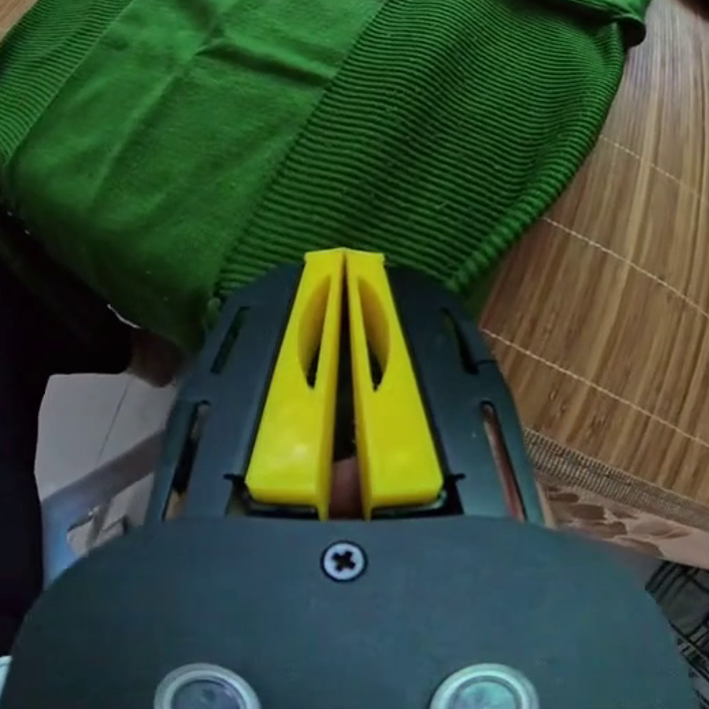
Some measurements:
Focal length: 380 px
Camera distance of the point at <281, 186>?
~20.1cm
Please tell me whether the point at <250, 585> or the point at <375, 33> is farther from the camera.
the point at <375, 33>
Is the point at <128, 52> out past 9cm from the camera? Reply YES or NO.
YES
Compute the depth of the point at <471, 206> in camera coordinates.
~19.4cm
